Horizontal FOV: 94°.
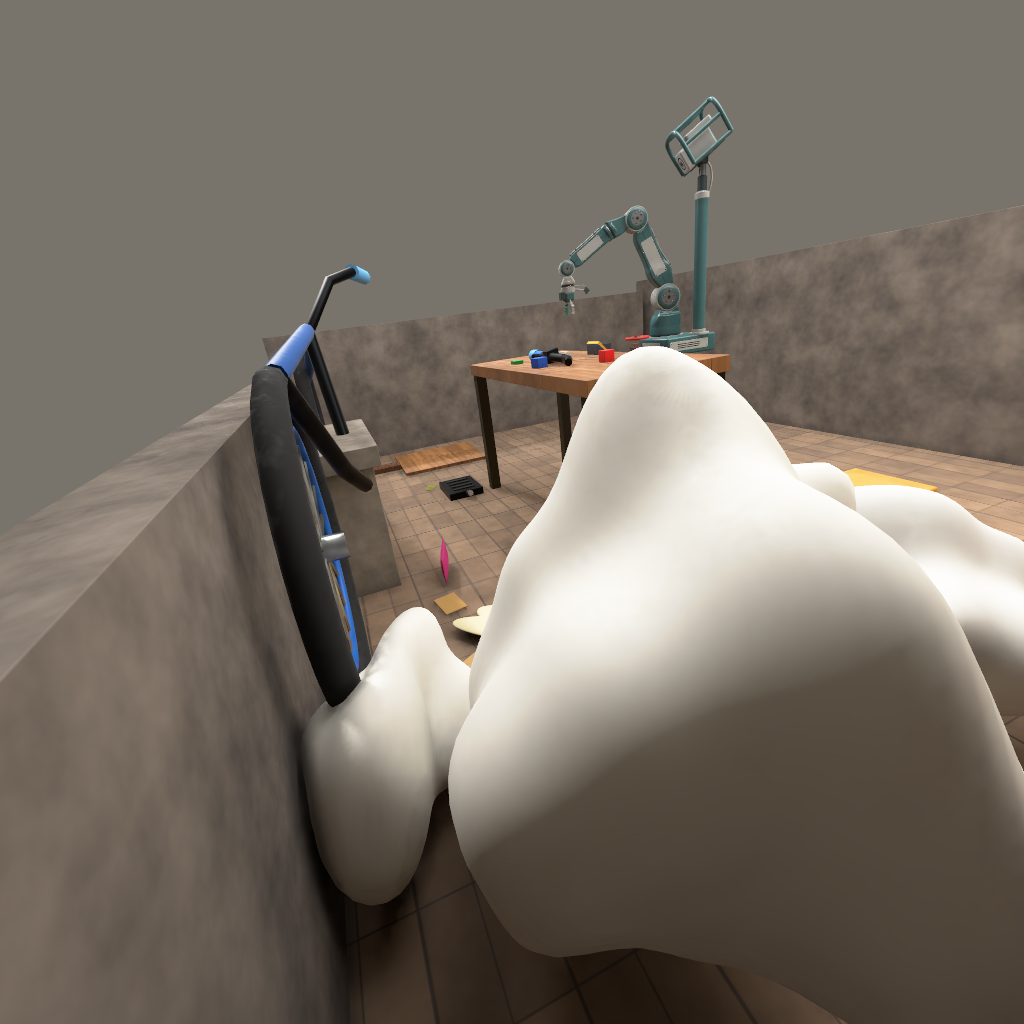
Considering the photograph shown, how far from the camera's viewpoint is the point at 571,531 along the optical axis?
68.4 cm

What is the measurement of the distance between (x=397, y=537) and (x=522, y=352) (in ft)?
8.645

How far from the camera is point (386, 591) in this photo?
201.2 cm

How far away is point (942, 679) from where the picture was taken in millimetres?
358

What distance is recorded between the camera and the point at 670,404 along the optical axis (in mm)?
593

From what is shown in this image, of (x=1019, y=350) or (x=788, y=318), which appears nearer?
(x=1019, y=350)

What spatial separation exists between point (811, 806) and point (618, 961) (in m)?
0.613

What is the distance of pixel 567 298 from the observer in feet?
7.299

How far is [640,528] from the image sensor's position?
57.4cm

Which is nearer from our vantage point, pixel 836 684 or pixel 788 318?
pixel 836 684

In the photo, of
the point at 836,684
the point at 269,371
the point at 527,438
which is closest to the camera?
the point at 836,684

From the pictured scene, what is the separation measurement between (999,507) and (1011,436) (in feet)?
2.255

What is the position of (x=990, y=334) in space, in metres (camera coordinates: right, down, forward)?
(2.425, -0.900, 2.391)

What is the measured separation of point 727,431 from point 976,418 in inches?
118.41

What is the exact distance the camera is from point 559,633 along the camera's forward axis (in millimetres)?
529

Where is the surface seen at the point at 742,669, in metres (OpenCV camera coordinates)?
(0.199, 0.136, 0.408)

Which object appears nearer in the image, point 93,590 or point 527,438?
point 93,590

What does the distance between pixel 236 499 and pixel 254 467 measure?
28.4 cm

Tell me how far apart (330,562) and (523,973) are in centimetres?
96.9

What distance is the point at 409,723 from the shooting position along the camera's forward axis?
0.806m

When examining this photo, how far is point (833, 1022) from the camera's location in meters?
0.691

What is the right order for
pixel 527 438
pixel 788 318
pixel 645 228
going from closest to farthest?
pixel 645 228
pixel 788 318
pixel 527 438

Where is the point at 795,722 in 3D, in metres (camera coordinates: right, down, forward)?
(0.238, 0.177, 0.396)
